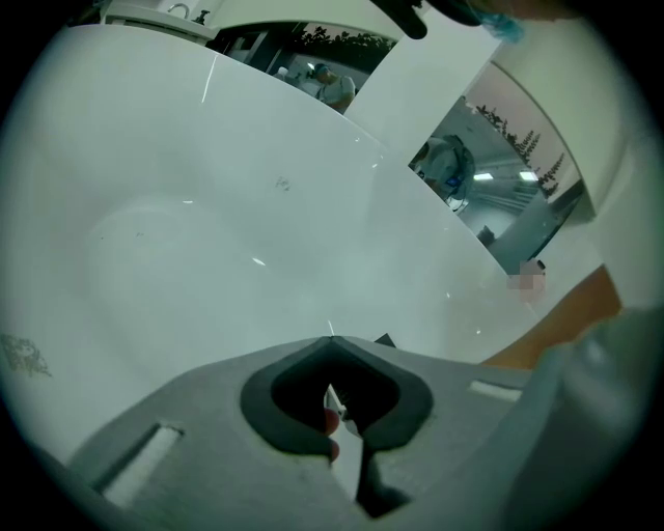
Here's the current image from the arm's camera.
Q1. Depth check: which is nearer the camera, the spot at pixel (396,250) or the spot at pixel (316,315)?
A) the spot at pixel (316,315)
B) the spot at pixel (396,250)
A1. B

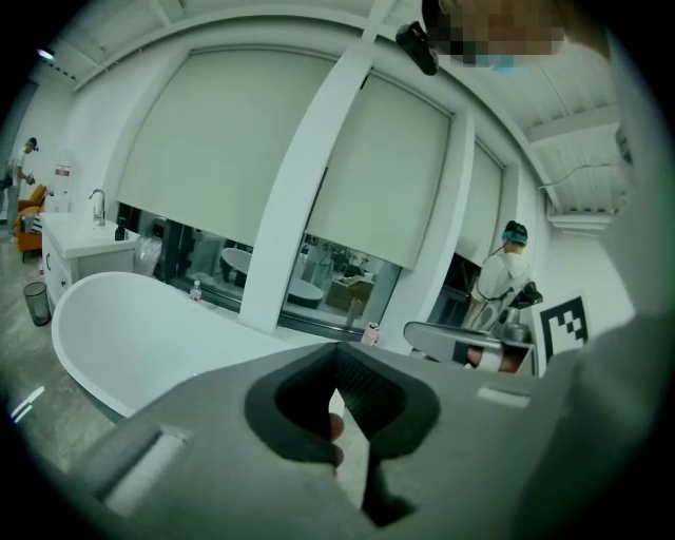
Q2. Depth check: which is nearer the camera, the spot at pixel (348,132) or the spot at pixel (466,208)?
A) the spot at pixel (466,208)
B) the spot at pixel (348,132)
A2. B

